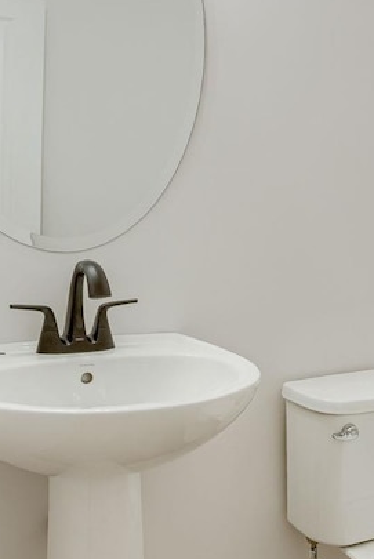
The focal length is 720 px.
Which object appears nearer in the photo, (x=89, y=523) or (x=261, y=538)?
(x=89, y=523)

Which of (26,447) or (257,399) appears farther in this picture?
(257,399)

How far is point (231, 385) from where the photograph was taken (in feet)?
3.89

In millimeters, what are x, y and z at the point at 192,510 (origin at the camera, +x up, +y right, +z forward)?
(-534, 16, 1696)

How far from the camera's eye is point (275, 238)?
69.2 inches

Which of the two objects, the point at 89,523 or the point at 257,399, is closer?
the point at 89,523

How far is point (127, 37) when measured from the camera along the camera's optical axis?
155 centimetres

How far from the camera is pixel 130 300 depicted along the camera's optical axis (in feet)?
4.93

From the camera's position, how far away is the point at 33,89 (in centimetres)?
147

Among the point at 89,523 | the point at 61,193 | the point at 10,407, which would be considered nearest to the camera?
the point at 10,407

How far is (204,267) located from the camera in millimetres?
1665

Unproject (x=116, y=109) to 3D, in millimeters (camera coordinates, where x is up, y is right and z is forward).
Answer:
(364, -148, 1544)

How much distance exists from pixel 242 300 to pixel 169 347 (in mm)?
285

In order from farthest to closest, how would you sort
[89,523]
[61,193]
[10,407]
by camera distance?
[61,193], [89,523], [10,407]

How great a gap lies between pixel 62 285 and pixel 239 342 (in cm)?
46

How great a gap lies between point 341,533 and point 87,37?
4.06 feet

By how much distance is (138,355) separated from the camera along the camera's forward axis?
4.76ft

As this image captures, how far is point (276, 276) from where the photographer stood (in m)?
1.77

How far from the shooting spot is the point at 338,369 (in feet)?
6.16

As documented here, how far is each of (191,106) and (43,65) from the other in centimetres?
33

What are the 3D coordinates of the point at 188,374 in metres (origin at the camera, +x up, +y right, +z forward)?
(-0.19, 0.00, 1.45)

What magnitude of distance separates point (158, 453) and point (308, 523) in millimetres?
746

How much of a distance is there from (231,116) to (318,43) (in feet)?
1.07
